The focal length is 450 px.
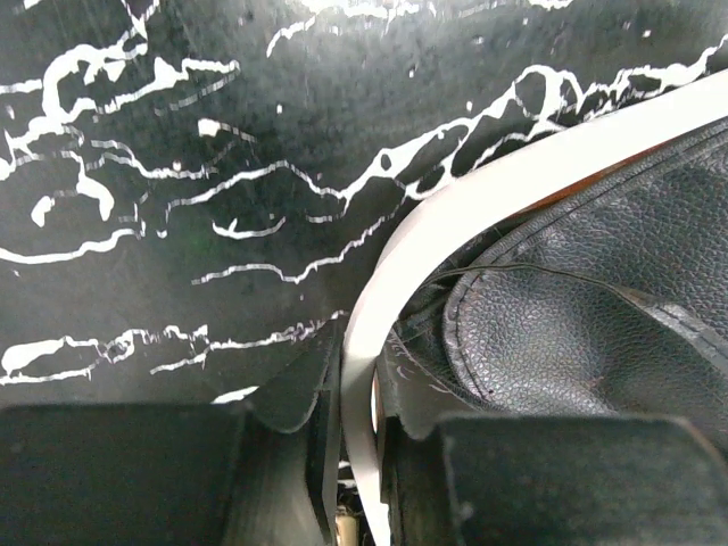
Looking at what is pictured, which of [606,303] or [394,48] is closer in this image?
[606,303]

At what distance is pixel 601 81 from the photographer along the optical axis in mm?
171

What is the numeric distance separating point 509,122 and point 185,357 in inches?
6.56

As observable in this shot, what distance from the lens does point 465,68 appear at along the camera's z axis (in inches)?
6.36

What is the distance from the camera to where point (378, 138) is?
6.58 inches

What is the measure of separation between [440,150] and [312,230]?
59mm

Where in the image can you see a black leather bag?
(592, 307)

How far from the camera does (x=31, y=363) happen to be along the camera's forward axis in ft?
0.602

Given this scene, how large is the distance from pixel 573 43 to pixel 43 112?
189 mm

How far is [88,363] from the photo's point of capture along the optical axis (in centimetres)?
18.7

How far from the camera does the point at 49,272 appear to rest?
169 mm

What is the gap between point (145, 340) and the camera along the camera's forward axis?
187 mm

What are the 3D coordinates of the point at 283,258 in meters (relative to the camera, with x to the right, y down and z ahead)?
(-0.033, -0.008, 0.182)

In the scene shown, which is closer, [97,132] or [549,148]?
[549,148]

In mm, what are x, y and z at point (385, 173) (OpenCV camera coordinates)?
(8, -40, 173)

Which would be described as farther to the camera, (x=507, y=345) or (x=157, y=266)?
(x=157, y=266)

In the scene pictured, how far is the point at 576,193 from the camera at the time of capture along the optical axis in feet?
0.408

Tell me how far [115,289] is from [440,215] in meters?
0.139

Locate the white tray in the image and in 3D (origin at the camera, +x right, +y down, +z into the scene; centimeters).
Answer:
(478, 193), at (2.6, -1.9, 10.3)
